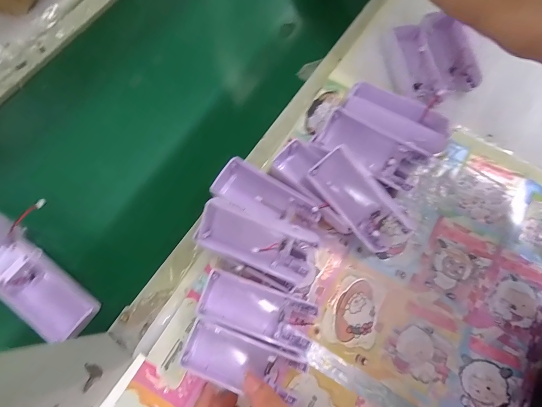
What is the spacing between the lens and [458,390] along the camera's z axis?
29.4 centimetres

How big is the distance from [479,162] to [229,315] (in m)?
0.32

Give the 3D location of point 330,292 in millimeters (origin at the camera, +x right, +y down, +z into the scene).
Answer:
(60, 90, 317)

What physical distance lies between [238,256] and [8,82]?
1.259ft

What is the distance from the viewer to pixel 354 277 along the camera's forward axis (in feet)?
1.06

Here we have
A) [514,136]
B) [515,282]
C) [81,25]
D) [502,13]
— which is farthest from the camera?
[81,25]

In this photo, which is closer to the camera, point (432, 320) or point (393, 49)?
point (432, 320)

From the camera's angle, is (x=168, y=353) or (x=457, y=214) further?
(x=457, y=214)

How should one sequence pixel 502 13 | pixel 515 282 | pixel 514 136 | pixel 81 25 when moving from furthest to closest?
1. pixel 81 25
2. pixel 514 136
3. pixel 515 282
4. pixel 502 13

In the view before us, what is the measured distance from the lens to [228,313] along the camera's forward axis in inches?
12.09

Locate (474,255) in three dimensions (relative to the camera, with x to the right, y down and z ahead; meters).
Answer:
(0.215, 0.055, 0.333)

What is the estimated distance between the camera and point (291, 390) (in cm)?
28.9

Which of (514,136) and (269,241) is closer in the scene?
(269,241)

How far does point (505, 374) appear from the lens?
29.8cm

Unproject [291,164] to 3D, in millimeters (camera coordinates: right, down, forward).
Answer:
(23, -44, 355)

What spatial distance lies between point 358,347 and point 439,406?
0.284 feet

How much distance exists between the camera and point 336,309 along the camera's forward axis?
31.3 cm

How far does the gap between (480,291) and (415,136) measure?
0.559 feet

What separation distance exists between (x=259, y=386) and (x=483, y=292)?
0.795 ft

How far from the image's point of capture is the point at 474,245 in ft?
1.10

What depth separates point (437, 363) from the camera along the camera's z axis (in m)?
0.30

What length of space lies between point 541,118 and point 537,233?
0.15 m

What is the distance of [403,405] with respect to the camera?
11.34 inches
